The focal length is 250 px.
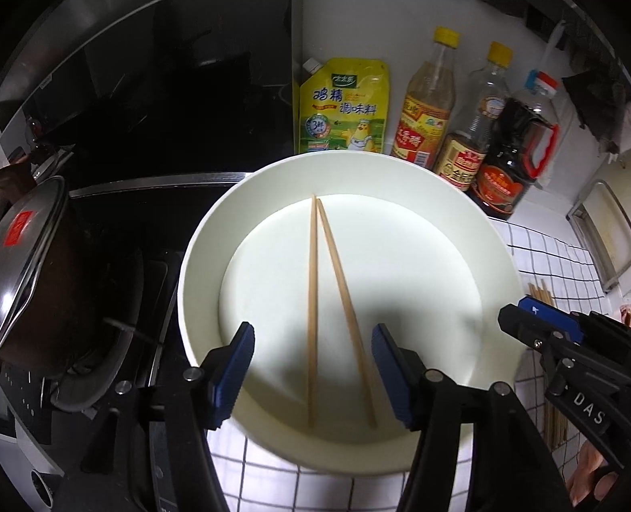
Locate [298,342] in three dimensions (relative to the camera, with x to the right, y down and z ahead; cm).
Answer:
(-1.4, 7.0, 19.1)

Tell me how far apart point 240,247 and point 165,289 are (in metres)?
0.099

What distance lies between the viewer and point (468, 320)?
20.5cm

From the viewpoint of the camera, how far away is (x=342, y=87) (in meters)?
0.283

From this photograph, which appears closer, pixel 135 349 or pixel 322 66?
pixel 135 349

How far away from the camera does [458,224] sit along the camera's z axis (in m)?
0.239

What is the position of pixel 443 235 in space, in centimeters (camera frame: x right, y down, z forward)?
(15.0, -2.5, 26.0)

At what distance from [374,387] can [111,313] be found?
0.239 m

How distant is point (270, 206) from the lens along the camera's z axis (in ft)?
0.843

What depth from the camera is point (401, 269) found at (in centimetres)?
23.5

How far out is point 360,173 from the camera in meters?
0.266

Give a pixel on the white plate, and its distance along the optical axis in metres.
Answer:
[201, 244], 0.184 metres

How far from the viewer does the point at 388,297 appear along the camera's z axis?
0.218 metres

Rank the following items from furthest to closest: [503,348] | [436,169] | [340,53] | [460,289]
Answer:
[436,169] > [340,53] > [460,289] > [503,348]

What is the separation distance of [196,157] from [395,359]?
0.359m

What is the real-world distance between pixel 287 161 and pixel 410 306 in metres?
0.185

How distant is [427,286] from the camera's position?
0.226 meters

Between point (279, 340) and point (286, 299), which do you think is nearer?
point (279, 340)

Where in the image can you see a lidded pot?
(28, 261)
